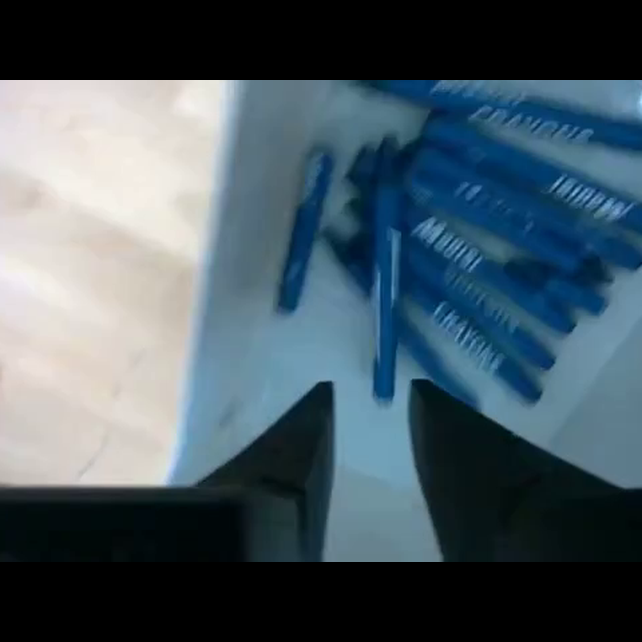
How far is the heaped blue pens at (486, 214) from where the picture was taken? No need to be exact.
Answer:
I'd say 13cm.
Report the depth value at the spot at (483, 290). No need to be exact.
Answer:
Roughly 14cm from the viewpoint.
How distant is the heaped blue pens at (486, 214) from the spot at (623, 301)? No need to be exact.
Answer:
Around 6cm.
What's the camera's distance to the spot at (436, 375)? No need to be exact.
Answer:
Roughly 16cm.
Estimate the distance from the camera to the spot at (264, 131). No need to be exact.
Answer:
Approximately 13cm.
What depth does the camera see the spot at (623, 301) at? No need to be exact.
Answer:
Somewhere near 14cm.
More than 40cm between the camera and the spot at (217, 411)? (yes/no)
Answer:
No.
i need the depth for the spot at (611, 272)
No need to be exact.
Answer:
Looks like 13cm.
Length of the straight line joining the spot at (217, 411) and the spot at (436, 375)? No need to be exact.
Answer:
Roughly 10cm.
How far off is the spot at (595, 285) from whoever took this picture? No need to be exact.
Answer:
The camera is 13cm from the spot at (595, 285).
